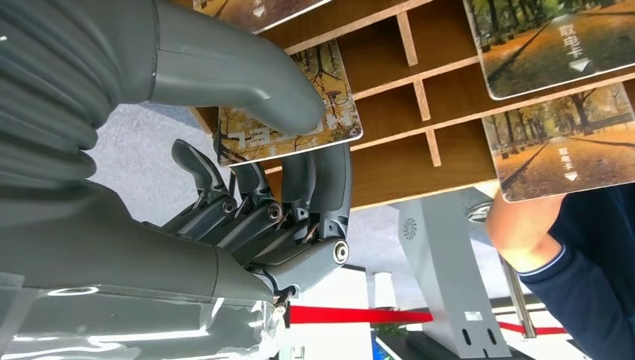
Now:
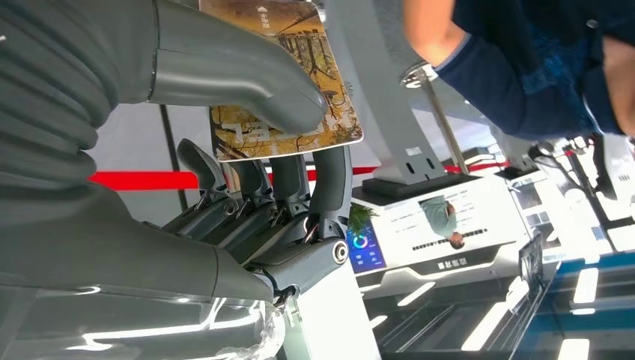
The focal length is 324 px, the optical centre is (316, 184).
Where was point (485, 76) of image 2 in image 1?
[581, 301]
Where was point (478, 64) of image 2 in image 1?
[573, 285]
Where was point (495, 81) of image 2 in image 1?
[594, 310]
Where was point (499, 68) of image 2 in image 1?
[601, 296]
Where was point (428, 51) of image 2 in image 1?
[514, 257]
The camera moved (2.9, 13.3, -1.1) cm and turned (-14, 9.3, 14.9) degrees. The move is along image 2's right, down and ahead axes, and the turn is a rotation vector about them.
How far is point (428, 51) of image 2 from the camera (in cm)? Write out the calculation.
Same point in image 1: (514, 257)
Lens distortion: small
With the camera's turn undone = (514, 257) rotated by (14, -9.3, -14.9) degrees = (448, 133)
Parallax in y = 133 - 51 = 82 px
Pixels from centre = 133 - 184 = -51 px
Depth = (focal length · move down - pixels from centre · move ahead) / parallax = (324 · 13.3 - (-51) · (-1.1)) / 82 = (4309.2 - 56.1) / 82 = 4253.1 / 82 = 51.9 cm
